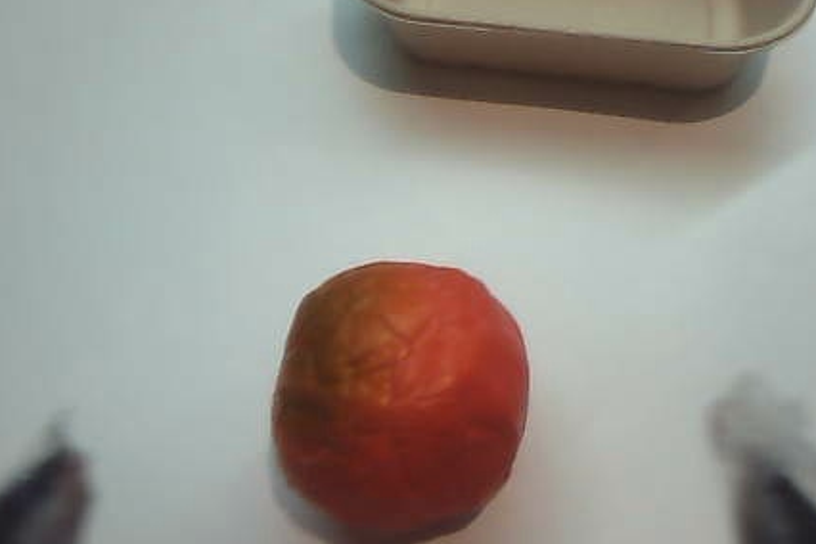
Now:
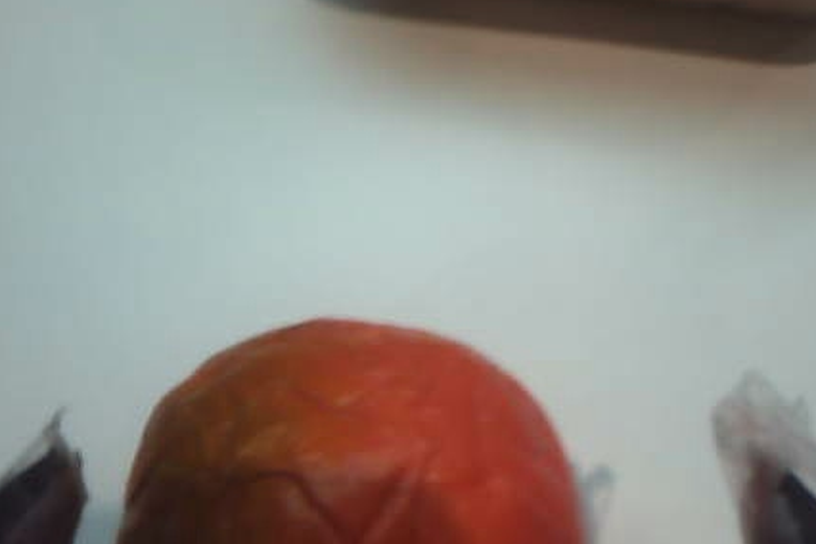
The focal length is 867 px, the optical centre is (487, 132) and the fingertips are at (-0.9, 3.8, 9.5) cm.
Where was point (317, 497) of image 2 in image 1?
[392, 324]
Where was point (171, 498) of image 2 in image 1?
[318, 331]
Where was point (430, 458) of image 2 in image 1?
[447, 311]
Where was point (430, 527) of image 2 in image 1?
[446, 340]
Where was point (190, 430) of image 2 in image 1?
[325, 303]
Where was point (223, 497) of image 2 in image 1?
[345, 326]
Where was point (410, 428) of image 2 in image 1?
[438, 298]
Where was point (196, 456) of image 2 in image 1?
[329, 312]
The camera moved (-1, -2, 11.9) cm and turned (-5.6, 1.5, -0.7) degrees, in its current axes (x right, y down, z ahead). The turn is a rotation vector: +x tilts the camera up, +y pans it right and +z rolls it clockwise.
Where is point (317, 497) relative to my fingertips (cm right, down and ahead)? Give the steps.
Match in image 1: (392, 324)
Lens distortion: small
Without the rotation = (392, 324) rotated by (5.6, -1.5, 0.7) degrees = (369, 236)
Shift in y = 236 − 497 = -261 px
Pixels from centre = 236 − 132 = 104 px
Depth = (focal length × move down − pixels from centre × move ahead) ÷ shift = (867 × (-2) − 104 × 11.9) ÷ (-261) = (-1734 − 1237.6) ÷ (-261) = -2971.6 ÷ (-261) = 11.4 cm
Right of the camera = (x − centre x) × depth ÷ focal length = (317 − 487) × 11.4 ÷ 867 = -2.2 cm
Down from the camera = (y − centre y) × depth ÷ focal length = (497 − 132) × 11.4 ÷ 867 = 4.8 cm
Offset = (right, down, depth) − fingertips = (-2.2, 4.8, 11.4) − (-0.9, 3.8, 9.5) = (-1.3, 1.0, 1.9) cm
Would the fingertips close on that exact spot? no
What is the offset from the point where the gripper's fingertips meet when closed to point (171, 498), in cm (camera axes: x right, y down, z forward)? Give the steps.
Match in image 1: (318, 331)
Lens distortion: small
Without the rotation = (318, 331) rotated by (5.6, -1.5, 0.7) degrees = (296, 242)
Shift in y = 242 − 498 = -256 px
Pixels from centre = 242 − 132 = 110 px
Depth = (focal length × move down − pixels from centre × move ahead) ÷ shift = (867 × (-2) − 110 × 11.9) ÷ (-256) = (-1734 − 1309) ÷ (-256) = -3043 ÷ (-256) = 11.9 cm
Right of the camera = (x − centre x) × depth ÷ focal length = (171 − 487) × 11.9 ÷ 867 = -4.3 cm
Down from the camera = (y − centre y) × depth ÷ focal length = (498 − 132) × 11.9 ÷ 867 = 5.0 cm
Offset = (right, down, depth) − fingertips = (-4.3, 5.0, 11.9) − (-0.9, 3.8, 9.5) = (-3.4, 1.2, 2.4) cm
Would the fingertips close on that exact spot? no
